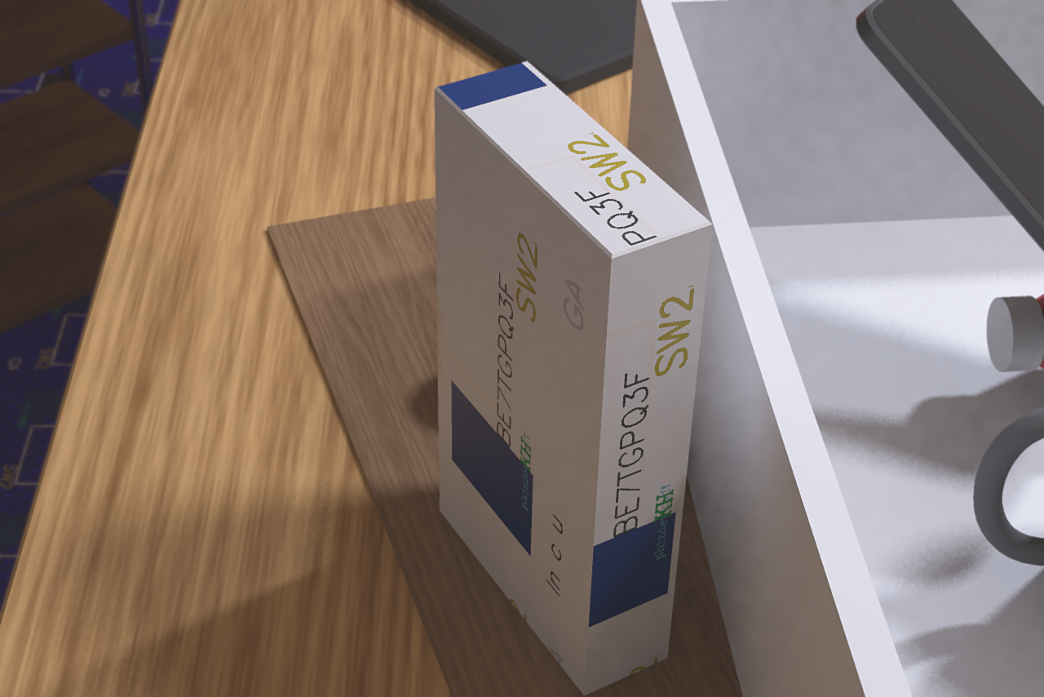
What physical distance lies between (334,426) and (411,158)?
19.7 centimetres

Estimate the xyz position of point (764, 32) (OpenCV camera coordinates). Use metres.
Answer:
(0.103, -0.134, 0.769)

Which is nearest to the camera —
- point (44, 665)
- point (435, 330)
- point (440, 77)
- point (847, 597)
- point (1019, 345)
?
point (847, 597)

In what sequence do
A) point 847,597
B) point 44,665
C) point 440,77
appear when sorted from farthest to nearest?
point 440,77
point 44,665
point 847,597

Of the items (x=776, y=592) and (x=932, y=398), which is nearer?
(x=776, y=592)

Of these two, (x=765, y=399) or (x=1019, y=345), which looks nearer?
(x=765, y=399)

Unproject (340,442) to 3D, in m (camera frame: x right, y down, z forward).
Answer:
(-0.072, 0.037, 0.722)

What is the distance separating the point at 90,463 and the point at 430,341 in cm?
15.1

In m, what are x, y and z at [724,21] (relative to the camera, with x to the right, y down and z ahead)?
(0.085, -0.137, 0.763)

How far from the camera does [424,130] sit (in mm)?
902

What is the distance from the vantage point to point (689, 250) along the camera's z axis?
1.701 feet

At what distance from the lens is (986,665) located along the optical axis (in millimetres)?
631

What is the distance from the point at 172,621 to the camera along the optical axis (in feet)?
2.121

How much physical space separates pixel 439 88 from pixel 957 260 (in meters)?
0.333

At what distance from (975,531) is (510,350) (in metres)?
0.211

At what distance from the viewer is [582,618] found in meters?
0.600

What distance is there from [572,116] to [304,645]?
0.702ft

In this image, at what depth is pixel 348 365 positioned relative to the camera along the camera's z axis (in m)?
0.756

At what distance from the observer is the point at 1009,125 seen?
26.90 inches

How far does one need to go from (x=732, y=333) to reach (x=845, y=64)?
0.726ft

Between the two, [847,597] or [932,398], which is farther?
[932,398]

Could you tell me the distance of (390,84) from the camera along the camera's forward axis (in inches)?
36.80

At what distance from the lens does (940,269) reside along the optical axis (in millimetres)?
810
